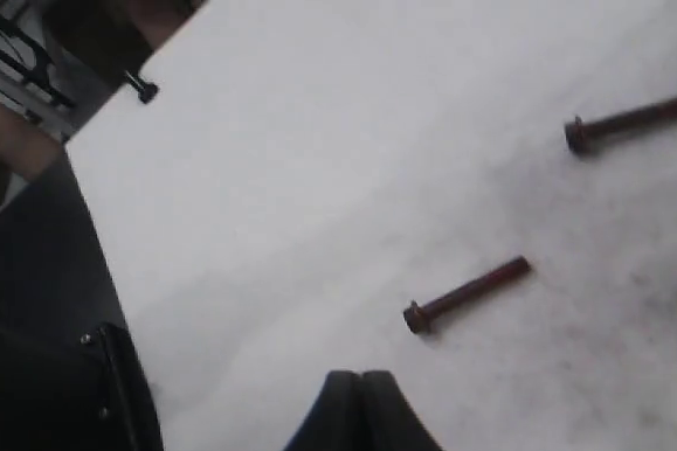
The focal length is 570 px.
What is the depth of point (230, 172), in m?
0.48
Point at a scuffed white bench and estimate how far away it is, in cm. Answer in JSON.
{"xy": [336, 141], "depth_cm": 43.1}
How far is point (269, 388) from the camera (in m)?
0.37
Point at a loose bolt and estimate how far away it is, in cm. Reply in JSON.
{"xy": [467, 293], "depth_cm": 31.8}
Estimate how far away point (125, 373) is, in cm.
43.0
